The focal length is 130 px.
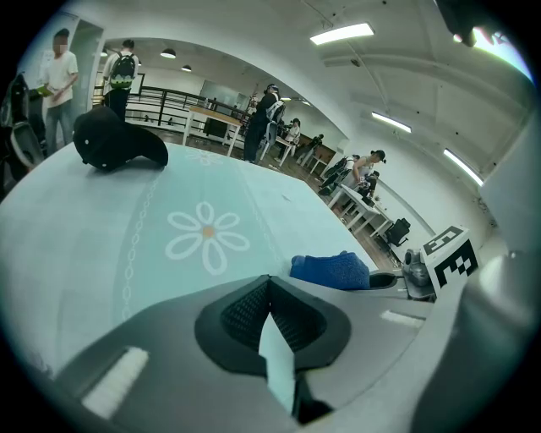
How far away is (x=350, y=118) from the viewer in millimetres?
3515

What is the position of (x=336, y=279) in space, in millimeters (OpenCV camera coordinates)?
(93, 91, 155)

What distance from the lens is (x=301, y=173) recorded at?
4.378 meters

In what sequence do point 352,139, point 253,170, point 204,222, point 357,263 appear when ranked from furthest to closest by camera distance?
point 352,139, point 253,170, point 204,222, point 357,263

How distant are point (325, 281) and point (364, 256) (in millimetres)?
413

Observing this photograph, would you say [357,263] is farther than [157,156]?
No

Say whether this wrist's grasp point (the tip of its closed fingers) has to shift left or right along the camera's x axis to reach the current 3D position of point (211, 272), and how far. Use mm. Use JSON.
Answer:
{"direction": "left", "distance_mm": 94}

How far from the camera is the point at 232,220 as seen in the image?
0.888 feet

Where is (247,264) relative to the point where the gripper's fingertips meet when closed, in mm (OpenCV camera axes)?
(-46, 33, 99)

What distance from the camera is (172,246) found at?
167mm

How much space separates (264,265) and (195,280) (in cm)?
11.6

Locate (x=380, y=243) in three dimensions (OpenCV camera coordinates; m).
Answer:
(3.608, 0.935, 3.312)

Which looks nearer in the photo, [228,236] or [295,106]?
[228,236]

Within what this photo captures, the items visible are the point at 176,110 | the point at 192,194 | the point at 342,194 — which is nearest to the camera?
the point at 192,194

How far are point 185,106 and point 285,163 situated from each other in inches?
140.68

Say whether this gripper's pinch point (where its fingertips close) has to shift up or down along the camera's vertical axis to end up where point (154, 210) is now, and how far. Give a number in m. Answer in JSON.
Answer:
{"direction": "up", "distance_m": 0.061}

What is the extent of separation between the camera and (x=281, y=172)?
11.098 feet

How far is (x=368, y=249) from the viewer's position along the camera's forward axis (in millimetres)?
2504

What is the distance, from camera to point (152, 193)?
21.3 cm

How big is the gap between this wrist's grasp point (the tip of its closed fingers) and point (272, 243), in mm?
163

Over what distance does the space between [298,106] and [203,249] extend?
8090 millimetres

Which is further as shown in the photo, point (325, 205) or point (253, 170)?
point (325, 205)

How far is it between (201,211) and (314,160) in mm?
6108

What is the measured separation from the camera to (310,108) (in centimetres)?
503.1

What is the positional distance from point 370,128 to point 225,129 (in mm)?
4990

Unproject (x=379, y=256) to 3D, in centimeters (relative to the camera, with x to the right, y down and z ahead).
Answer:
(275.5, 106.6, 253.8)

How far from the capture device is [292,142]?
12.282 ft
